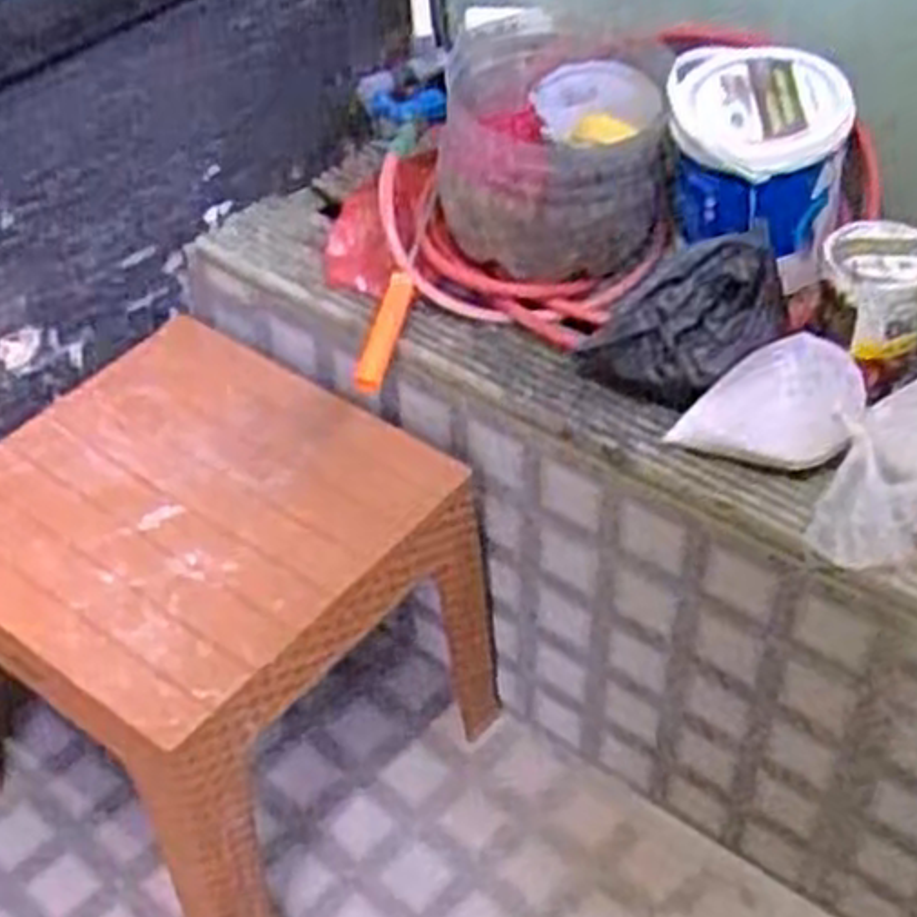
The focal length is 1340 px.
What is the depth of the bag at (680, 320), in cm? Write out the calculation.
Edge pixels: (581, 373), (764, 234)
True size ≈ 22.3 cm
Apparent size = sqrt((764 - 581)^2 + (373 - 234)^2) = 230 px
Distance from the camera = focal length * true size / apparent size = 1340 * 22.3 / 230 = 129.9 cm
